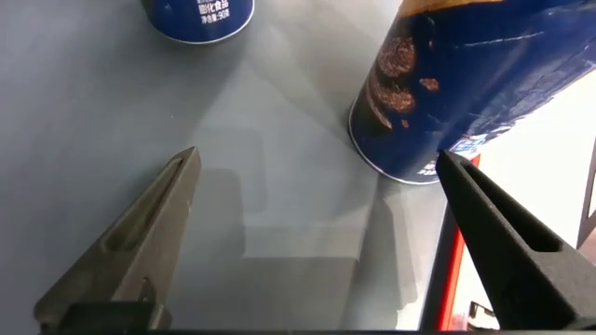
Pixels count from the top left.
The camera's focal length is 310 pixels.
Checking: how far is the point at (234, 307) from my camera right now?
[A] 13 cm [B] 30 cm [C] 46 cm [D] 20 cm
Answer: [A] 13 cm
Quick check: how far is the point at (79, 68) from the point at (386, 248)?
[A] 19 cm [B] 9 cm
Answer: [A] 19 cm
distance camera the point at (386, 248)
[A] 5 cm [B] 3 cm [C] 14 cm [D] 9 cm
Answer: [C] 14 cm
Report the point-to-point distance between the point at (131, 231) and the point at (105, 305).
[A] 1 cm [B] 3 cm
Answer: [B] 3 cm
